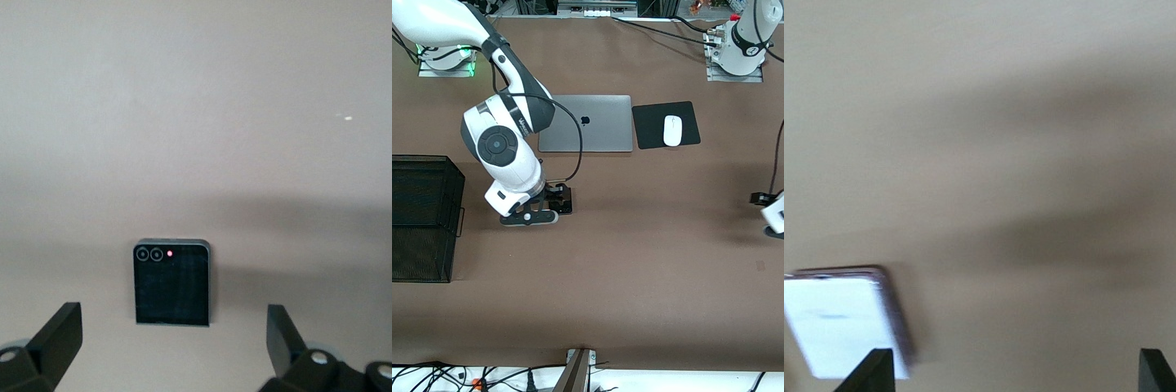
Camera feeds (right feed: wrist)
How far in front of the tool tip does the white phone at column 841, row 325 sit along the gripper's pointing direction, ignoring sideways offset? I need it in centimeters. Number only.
11.5
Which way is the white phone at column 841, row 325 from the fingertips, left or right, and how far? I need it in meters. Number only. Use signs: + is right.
-0.128
